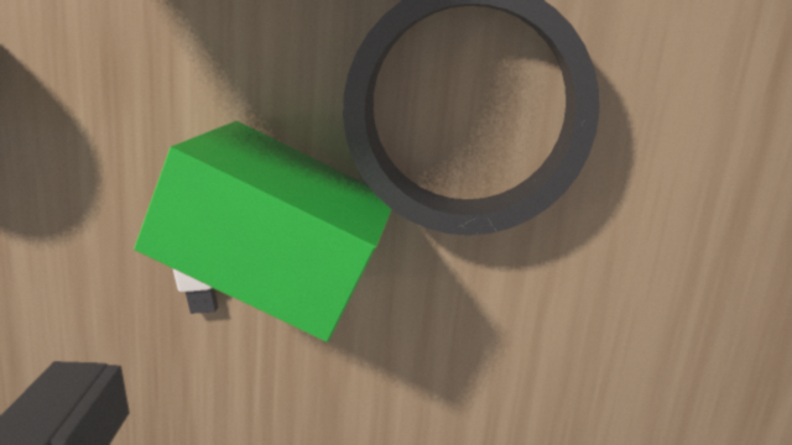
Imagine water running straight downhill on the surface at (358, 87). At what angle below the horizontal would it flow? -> approx. 0°
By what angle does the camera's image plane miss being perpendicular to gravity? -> approx. 18°
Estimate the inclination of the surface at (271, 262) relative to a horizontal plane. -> approx. 0°
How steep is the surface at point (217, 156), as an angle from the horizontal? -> approx. 90°
